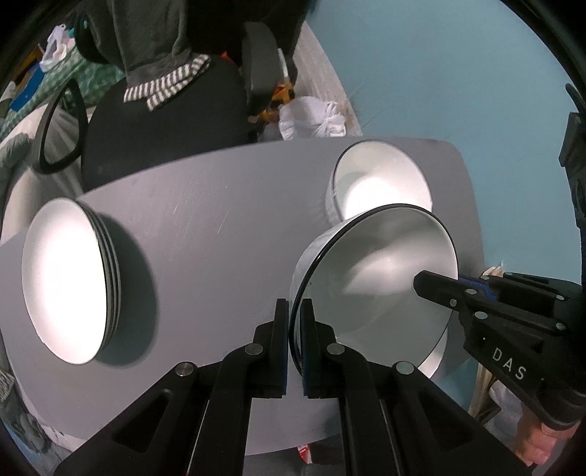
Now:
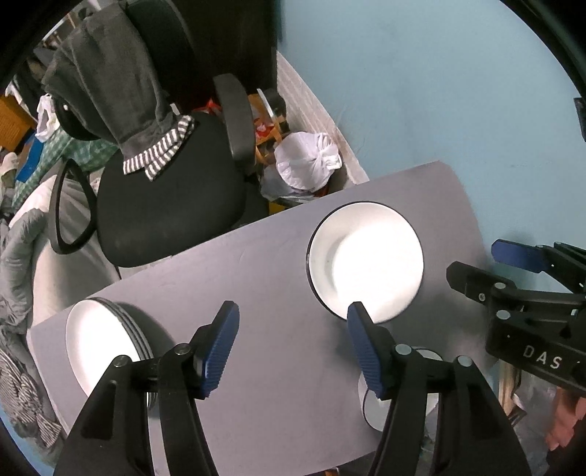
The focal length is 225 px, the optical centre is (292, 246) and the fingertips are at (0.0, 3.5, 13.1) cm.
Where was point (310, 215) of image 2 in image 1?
[336, 145]
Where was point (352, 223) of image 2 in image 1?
[373, 164]
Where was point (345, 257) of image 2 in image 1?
[360, 198]
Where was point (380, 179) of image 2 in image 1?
[399, 138]
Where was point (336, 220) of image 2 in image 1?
[362, 153]
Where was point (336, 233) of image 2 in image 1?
[359, 167]
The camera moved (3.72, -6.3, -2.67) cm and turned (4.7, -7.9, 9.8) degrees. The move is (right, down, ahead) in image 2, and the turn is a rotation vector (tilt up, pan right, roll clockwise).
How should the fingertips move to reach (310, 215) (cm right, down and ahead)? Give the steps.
In image 1: (336, 145)
Lens distortion: too large to triangulate
Depth ≈ 26.0 cm
Right of the camera = (x - centre x) × depth / focal length = (310 - 292) × 26.0 / 225 = 2.1 cm
Down from the camera = (y - centre y) × depth / focal length = (215 - 246) × 26.0 / 225 = -3.6 cm
From the fingertips = (right, down, depth) - fingertips = (2.1, -3.6, 26.0) - (0.0, 3.5, 13.1) = (2.1, -7.1, 12.9) cm
Is that point where the fingertips would close? no
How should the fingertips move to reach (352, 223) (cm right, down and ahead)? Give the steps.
In image 1: (373, 164)
Lens distortion: too large to triangulate
Depth ≈ 22.1 cm
Right of the camera ≈ 6.1 cm
Down from the camera ≈ -2.3 cm
From the fingertips = (right, down, depth) - fingertips = (6.1, -2.3, 22.1) - (0.0, 3.5, 13.1) = (6.1, -5.8, 9.0) cm
Is that point where the fingertips would close? no
